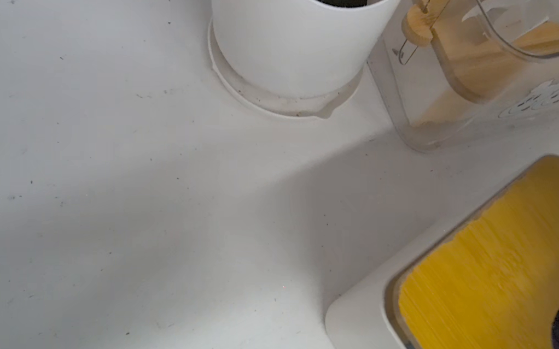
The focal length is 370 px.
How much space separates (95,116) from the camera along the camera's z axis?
0.834ft

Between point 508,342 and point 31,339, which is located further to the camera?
point 31,339

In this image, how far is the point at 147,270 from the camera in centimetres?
22.1

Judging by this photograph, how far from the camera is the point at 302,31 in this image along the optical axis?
0.631 ft

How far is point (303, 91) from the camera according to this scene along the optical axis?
24.2 centimetres

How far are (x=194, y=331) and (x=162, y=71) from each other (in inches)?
6.82

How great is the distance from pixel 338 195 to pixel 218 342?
121 millimetres

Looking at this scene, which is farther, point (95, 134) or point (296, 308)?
point (95, 134)

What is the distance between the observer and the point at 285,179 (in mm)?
258

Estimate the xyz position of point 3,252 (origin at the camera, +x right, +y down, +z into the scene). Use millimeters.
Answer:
(-159, 43, 213)

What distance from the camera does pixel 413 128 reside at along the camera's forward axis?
11.33 inches

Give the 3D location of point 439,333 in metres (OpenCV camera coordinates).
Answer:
(0.058, 0.054, 0.129)

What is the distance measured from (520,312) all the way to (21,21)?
1.134 ft

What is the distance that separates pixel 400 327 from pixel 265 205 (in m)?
0.133

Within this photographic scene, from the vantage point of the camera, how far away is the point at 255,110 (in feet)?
0.876

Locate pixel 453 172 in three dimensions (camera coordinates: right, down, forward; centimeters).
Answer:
(13.4, -0.1, 28.3)

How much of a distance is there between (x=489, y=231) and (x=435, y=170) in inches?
5.50

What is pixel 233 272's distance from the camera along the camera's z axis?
0.228 metres

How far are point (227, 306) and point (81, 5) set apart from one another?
23.6 centimetres

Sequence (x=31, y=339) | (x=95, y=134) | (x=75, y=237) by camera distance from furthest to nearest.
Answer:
(x=95, y=134) > (x=75, y=237) > (x=31, y=339)

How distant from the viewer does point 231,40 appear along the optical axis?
0.229 meters

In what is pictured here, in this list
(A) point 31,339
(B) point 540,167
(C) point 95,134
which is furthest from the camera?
(C) point 95,134
